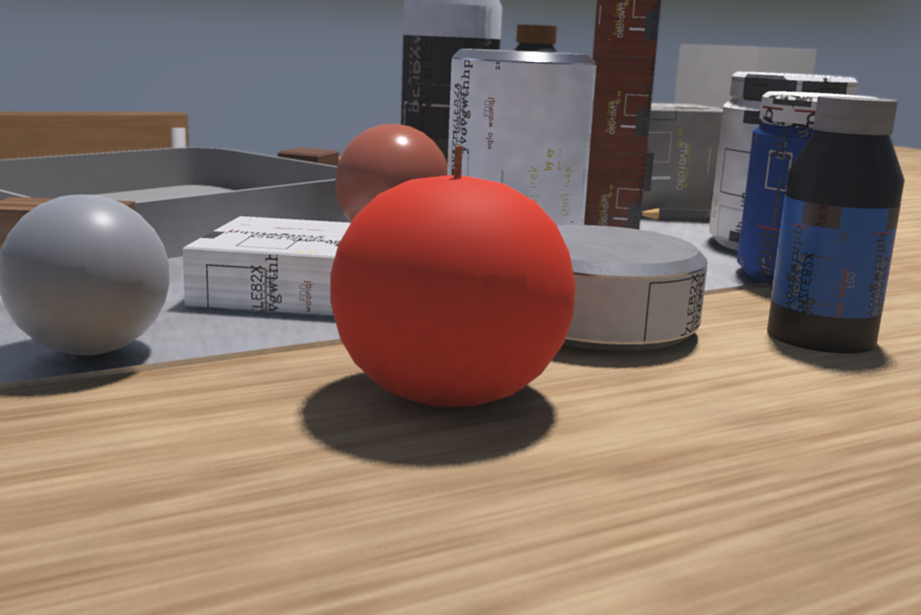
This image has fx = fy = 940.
Prompt: quick check: the ball near [83, 274] or the box near [263, 266] closer to cam?
[a] the ball
[b] the box
Response: [a]

Prompt: closer one? the surface at [681, 418] / the can near [633, 288]
[a] the can near [633, 288]
[b] the surface at [681, 418]
Response: [b]

Prompt: Which object has the greater depth, the surface at [563, 169] or the surface at [451, 201]?
[a] the surface at [563, 169]
[b] the surface at [451, 201]
Response: [a]

Prompt: Does the camera see the surface at [599, 108] at a greater distance than the surface at [527, 337]?
[a] No
[b] Yes
Response: [b]

Prompt: If I'm looking through this camera, how far away is the surface at [728, 233]?
[a] 238 millimetres
[b] 154 millimetres
[c] 365 millimetres
[d] 562 millimetres
Response: [d]

Prompt: Now find how far the can near [633, 288] is from the surface at [599, 108].
[a] 296 millimetres
[b] 206 millimetres
Response: [b]

Prompt: depth of the surface at [442, 80]
[a] 373 millimetres
[b] 1431 millimetres
[c] 583 millimetres
[d] 914 millimetres
Response: [c]

